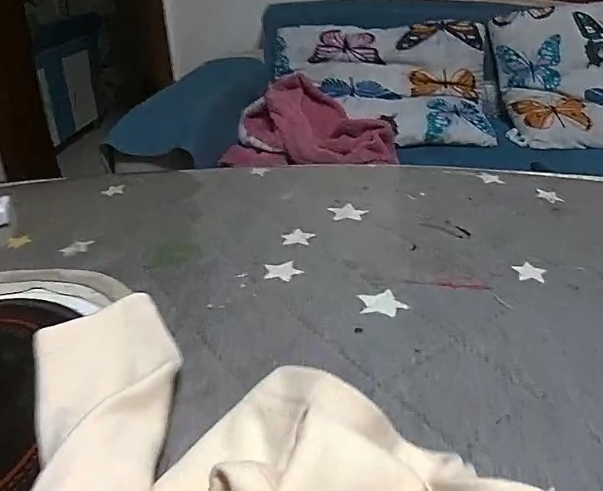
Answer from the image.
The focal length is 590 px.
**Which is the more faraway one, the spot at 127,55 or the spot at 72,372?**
spot at 127,55

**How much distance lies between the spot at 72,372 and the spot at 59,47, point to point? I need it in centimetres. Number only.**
317.4

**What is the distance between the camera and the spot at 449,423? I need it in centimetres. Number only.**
24.9

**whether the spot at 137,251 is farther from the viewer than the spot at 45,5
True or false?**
False.

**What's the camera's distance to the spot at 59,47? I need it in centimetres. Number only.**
297.6

